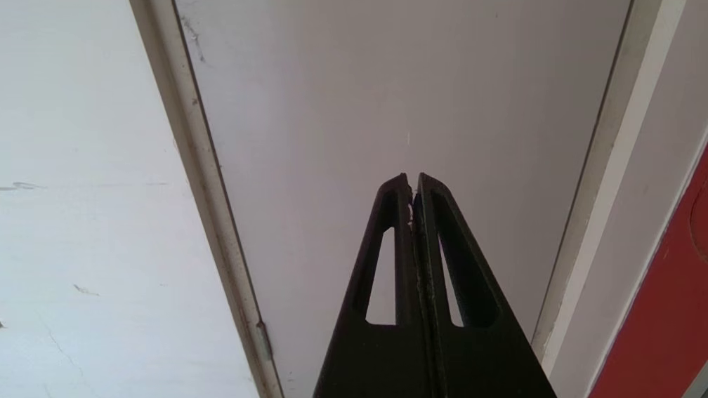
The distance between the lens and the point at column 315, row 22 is 0.510 m.
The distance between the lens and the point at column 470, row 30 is 0.511 m.
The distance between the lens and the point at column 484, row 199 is 0.648 m.
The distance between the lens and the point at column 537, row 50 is 0.522 m.
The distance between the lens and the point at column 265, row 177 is 0.633 m.
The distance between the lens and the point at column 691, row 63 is 0.489 m.
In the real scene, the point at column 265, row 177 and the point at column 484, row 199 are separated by 0.307 m, point to point.
